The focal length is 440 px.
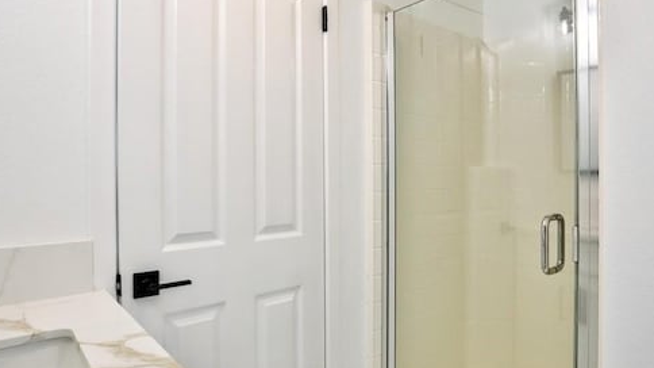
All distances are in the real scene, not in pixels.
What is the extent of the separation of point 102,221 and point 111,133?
237 mm

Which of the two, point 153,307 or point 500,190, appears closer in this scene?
point 153,307

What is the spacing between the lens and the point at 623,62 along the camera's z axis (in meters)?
1.28

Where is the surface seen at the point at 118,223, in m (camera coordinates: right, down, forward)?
(-0.57, 0.11, 1.18)

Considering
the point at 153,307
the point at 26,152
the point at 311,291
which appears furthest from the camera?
the point at 311,291

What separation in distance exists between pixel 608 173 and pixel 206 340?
130 cm

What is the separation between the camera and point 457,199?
185 cm

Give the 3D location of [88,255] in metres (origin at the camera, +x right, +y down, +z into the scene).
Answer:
(-0.62, 0.18, 1.12)

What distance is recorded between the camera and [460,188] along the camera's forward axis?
1.84 metres

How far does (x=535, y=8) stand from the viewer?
1548 mm

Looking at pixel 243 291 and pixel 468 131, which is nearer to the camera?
pixel 243 291

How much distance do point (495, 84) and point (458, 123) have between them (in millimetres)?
201

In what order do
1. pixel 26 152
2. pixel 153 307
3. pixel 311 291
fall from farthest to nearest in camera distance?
1. pixel 311 291
2. pixel 153 307
3. pixel 26 152

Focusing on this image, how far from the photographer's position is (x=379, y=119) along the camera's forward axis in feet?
5.99

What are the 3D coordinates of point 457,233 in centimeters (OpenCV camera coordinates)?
(54, 20, 187)

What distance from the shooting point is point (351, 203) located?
178 centimetres

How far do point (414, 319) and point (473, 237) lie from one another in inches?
16.9

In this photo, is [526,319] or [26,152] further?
[526,319]

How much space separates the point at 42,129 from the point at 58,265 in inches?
13.5

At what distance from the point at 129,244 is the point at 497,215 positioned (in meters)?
1.34

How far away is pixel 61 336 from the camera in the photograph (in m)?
0.83

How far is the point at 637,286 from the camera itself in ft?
4.19

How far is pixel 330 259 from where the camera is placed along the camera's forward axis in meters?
1.69
